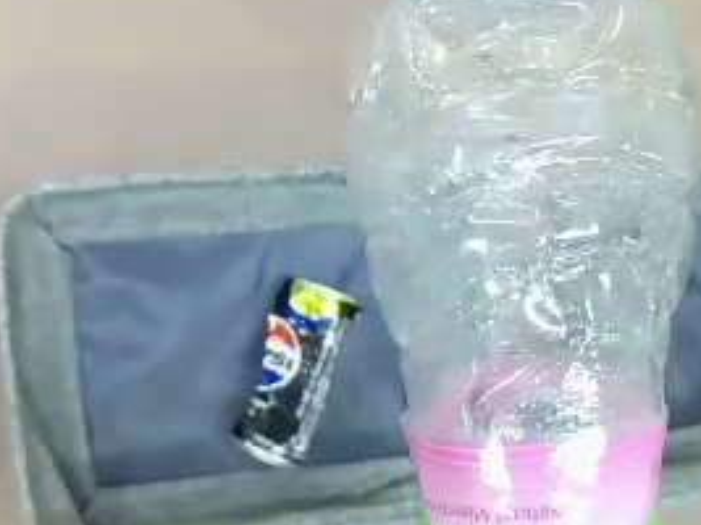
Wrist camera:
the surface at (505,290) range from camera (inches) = 4.3
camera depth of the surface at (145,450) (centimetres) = 59.9
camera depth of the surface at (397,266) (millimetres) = 116
